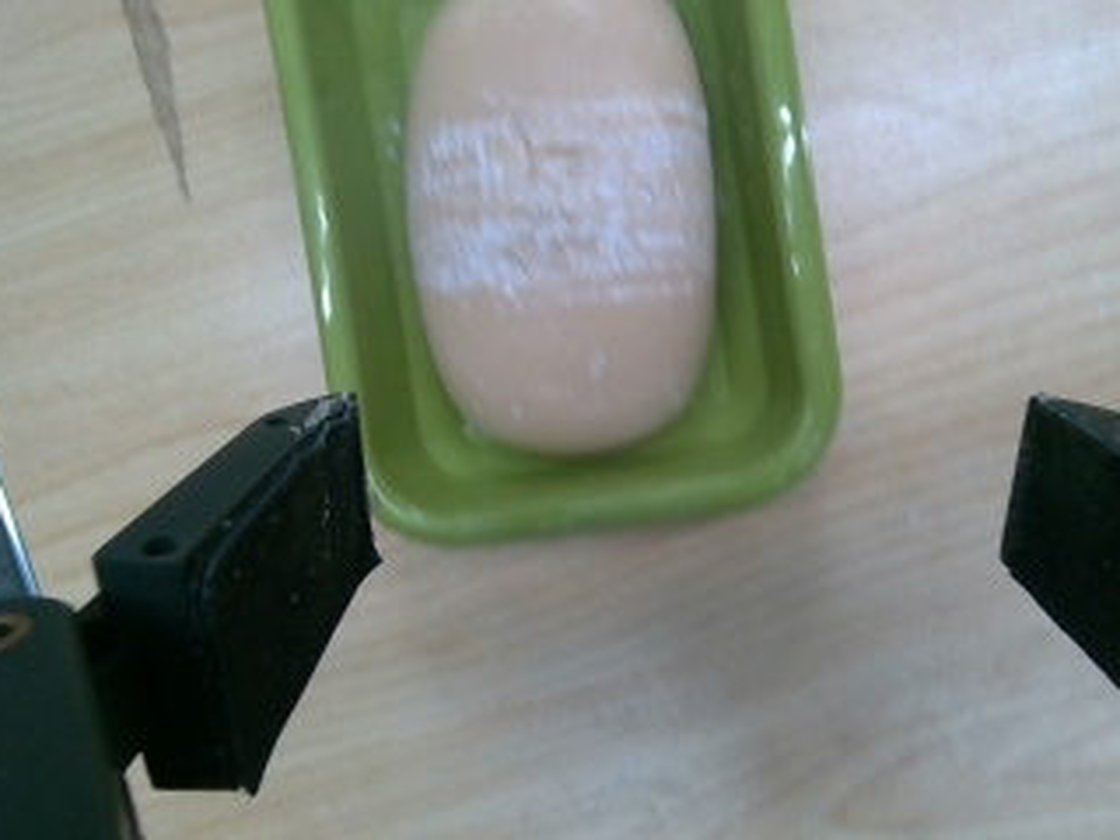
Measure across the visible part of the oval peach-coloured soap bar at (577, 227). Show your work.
Real size ~ 5.7 cm
Edges: (407, 227), (712, 227)
Size in pixels = 712 - 407 = 305 px
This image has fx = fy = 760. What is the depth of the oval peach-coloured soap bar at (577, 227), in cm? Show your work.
Depth = focal length * real size / size in pixels = 760 * 5.7 / 305 = 14.2 cm
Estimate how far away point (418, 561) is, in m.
0.18
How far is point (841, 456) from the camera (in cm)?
16.7
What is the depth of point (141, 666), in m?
0.07
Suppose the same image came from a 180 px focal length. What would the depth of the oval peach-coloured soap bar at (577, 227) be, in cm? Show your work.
Depth = focal length * real size / size in pixels = 180 * 5.7 / 305 = 3.4 cm
